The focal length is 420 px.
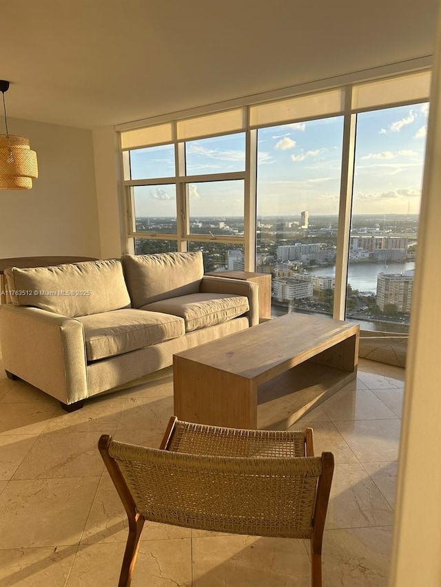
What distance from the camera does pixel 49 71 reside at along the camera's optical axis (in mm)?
3549

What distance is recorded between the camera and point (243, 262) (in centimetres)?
487

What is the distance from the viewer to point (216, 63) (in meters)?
3.38

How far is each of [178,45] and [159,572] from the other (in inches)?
125

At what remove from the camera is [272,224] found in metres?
4.56

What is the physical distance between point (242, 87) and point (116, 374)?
300 centimetres

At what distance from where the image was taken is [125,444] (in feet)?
3.31

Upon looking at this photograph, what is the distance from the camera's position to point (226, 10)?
8.18 feet

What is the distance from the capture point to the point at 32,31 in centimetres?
277

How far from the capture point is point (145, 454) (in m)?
0.99

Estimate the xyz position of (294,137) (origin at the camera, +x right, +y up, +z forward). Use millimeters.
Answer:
(754, 1592, 4262)

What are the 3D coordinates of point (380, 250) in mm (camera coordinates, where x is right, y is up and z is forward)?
(1449, 393, 3785)

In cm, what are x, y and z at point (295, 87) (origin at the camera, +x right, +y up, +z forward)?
(72, 199, 403)

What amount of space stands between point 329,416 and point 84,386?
153 centimetres

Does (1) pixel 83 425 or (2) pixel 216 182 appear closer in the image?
(1) pixel 83 425

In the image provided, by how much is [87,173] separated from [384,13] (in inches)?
183

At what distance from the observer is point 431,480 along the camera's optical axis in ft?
1.48

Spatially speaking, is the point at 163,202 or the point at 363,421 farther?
the point at 163,202

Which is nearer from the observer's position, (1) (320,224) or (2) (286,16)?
(2) (286,16)

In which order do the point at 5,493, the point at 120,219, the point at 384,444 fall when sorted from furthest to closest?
the point at 120,219, the point at 384,444, the point at 5,493

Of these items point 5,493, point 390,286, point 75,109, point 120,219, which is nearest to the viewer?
point 5,493

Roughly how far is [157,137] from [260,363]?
13.7 feet

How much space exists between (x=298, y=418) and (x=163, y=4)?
2.54 metres
